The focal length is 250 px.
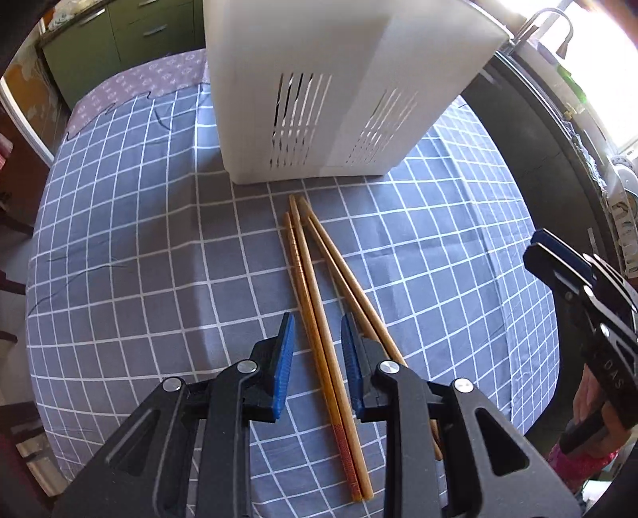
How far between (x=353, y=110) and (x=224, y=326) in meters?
0.146

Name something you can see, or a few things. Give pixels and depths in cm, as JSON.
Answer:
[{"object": "bench", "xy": [140, 247], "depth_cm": 14.0}, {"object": "white holder", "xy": [319, 92], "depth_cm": 9.7}, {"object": "chopsticks", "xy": [315, 319], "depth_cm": 15.2}]

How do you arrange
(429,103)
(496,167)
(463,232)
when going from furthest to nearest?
(496,167), (463,232), (429,103)

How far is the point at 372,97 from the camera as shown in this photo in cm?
10.4

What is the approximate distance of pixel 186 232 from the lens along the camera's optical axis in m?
0.151

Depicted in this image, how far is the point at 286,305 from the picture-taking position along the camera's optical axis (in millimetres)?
153

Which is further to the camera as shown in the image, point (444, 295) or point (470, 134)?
point (470, 134)

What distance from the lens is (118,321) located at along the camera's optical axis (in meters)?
0.124

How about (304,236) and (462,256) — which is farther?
(462,256)

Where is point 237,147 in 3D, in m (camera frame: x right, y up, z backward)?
(-0.046, 0.066, -0.126)

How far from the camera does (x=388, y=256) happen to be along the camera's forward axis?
0.178 m

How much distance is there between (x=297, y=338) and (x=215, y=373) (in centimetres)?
5.7

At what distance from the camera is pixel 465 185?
8.69 inches

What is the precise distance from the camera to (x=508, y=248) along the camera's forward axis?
0.217m

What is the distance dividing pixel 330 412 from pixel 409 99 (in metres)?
0.194

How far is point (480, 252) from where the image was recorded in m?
0.201

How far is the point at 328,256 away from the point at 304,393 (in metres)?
0.092

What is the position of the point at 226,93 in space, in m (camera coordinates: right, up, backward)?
(-0.040, 0.075, -0.086)
